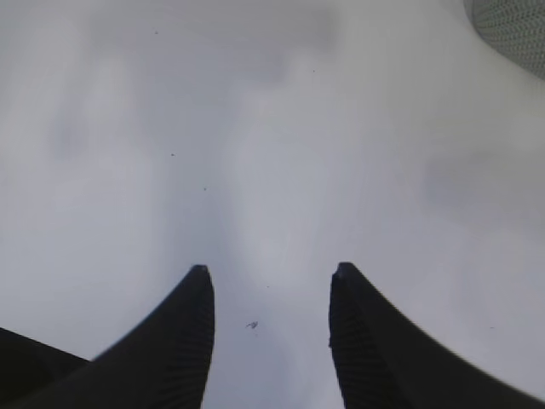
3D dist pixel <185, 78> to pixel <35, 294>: 18.7 cm
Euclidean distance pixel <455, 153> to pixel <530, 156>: 6.0 cm
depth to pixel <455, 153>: 31.8 cm
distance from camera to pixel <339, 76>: 30.0 cm
